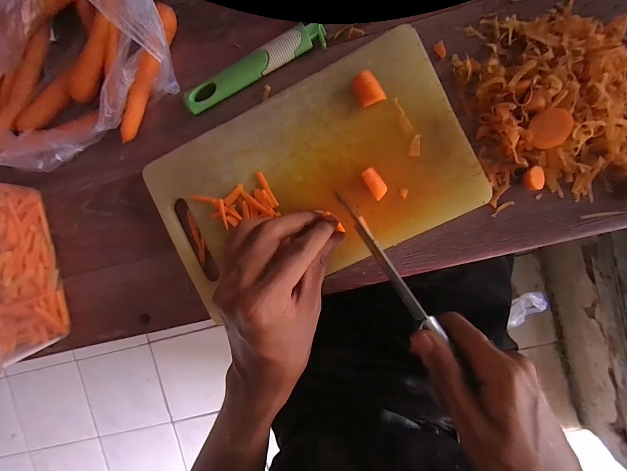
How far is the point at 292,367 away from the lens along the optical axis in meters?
0.195

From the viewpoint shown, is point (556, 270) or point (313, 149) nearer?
point (313, 149)

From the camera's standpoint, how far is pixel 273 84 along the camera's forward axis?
0.236 meters

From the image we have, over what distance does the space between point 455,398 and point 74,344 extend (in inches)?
12.64

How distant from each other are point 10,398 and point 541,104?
1.814 m

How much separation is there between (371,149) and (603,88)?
0.515ft

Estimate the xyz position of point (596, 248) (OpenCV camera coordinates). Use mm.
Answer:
(688, 31, 710)

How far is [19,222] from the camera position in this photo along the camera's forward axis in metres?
0.239

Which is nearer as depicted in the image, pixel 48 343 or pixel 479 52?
pixel 479 52

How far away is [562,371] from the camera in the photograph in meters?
0.951

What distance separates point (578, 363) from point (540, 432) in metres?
1.003

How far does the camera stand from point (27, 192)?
255 millimetres

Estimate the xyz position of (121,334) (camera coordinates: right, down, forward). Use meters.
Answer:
(-0.174, 0.090, 0.265)

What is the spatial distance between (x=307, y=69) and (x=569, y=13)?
0.191 m

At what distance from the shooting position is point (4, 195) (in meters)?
0.238

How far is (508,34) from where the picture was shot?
0.216 meters

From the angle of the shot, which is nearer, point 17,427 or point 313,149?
point 313,149

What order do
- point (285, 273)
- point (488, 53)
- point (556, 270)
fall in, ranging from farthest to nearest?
point (556, 270) > point (488, 53) > point (285, 273)

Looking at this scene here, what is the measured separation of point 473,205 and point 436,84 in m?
0.094

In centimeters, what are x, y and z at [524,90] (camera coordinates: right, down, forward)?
(15.3, -10.5, 21.1)

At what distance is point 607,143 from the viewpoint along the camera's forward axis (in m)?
0.210

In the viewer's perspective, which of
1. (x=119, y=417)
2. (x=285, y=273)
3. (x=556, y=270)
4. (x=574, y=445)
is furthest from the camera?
(x=574, y=445)

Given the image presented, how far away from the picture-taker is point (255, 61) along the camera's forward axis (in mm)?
228
